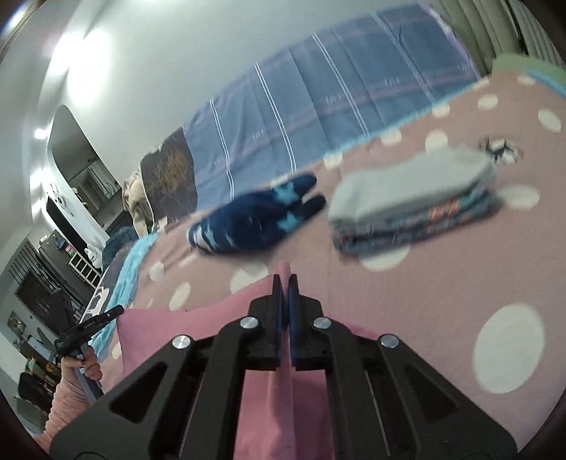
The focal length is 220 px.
<question>From this vantage point, how far off is the spot at <238, 111>? Use a full sentence.</question>
<answer>The spot at <238, 111> lies at roughly 0.904 m from the camera.</answer>
<question>Depth-wise, how much farther is the spot at <155, 301> than the spot at <456, 193>? Use a full sentence.</question>
<answer>The camera's distance to the spot at <155, 301> is greater than its distance to the spot at <456, 193> by 0.292 m.</answer>
<question>What's the camera depth reading for the spot at <115, 212>? Use a full sentence.</question>
<answer>The camera is separated from the spot at <115, 212> by 2.880 m.</answer>
<question>I'm trying to figure out if the spot at <134, 274> or the spot at <182, 302> is closer to the camera. Which? Use a full sentence.</question>
<answer>Depth-wise, of the spot at <134, 274> and the spot at <182, 302>, the nearer is the spot at <182, 302>.</answer>
